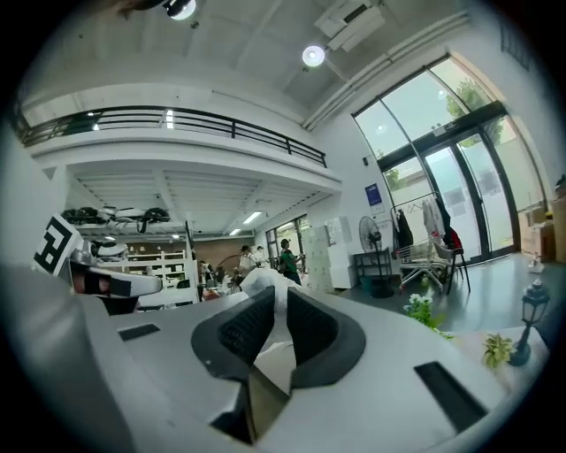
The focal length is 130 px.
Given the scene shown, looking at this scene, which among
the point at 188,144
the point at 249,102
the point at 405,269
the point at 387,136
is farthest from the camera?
the point at 249,102

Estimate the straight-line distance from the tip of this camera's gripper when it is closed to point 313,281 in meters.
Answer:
4.112

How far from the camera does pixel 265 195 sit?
3676 mm

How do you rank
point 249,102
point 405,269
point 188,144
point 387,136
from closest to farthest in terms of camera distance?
point 188,144 < point 405,269 < point 387,136 < point 249,102

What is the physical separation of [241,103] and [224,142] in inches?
88.89

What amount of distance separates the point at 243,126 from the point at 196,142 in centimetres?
137.0

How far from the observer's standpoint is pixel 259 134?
2591 mm

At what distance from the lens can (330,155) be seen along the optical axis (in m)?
3.758

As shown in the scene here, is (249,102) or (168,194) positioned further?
(249,102)

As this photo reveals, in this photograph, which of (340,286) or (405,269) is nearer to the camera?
(405,269)

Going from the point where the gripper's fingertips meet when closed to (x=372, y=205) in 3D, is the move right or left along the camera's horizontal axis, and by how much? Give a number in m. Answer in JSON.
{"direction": "right", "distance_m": 2.146}

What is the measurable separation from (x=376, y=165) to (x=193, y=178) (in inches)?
161.25

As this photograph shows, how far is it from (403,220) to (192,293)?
12.350 ft

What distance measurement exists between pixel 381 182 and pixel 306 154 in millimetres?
2105

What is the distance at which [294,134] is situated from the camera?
11.896ft

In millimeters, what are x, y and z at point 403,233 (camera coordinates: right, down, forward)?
(2490, 185, 2216)

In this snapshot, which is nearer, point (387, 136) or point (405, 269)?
point (405, 269)

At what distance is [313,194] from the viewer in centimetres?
419.7

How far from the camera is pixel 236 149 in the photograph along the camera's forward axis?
1885mm

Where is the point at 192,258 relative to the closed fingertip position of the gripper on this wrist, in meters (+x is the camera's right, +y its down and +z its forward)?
(-1.048, 0.350, 1.254)

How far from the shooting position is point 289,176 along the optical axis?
97.23 inches

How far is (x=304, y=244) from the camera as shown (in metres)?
4.089

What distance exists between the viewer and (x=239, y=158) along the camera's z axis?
76.62 inches

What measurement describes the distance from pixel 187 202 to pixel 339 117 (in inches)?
202.38

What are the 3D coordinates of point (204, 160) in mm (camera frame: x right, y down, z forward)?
(-1103, -896, 1628)

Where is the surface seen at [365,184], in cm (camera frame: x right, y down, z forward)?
(205.2, -98.8, 295.7)

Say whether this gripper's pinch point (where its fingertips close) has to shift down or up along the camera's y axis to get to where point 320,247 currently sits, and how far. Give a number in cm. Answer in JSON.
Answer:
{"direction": "down", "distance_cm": 58.7}
